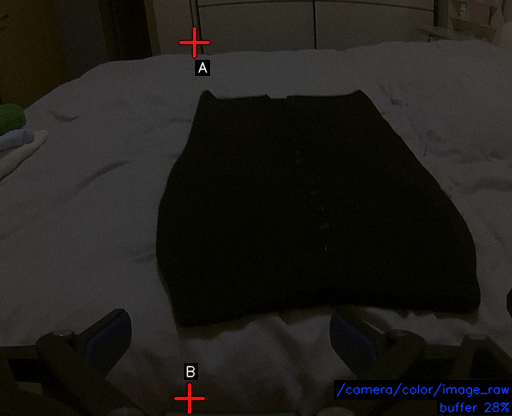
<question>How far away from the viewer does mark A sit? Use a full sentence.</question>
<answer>The distance between the camera and mark A comes out to 218.2 cm.</answer>
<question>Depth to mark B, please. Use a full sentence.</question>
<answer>The distance from the camera to mark B is 29.0 cm.</answer>
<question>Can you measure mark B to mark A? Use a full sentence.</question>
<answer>The distance separating mark B and mark A is roughly 230.8 cm.</answer>
